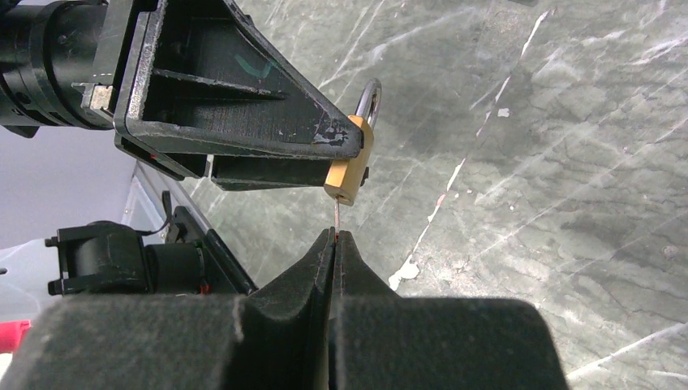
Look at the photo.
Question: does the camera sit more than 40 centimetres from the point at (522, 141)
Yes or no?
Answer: No

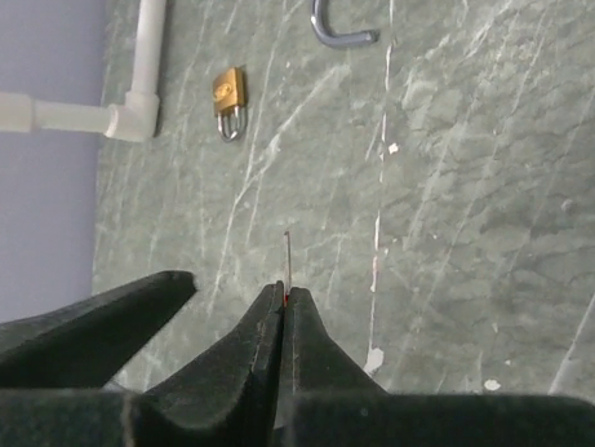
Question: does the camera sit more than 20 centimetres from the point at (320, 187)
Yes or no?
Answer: Yes

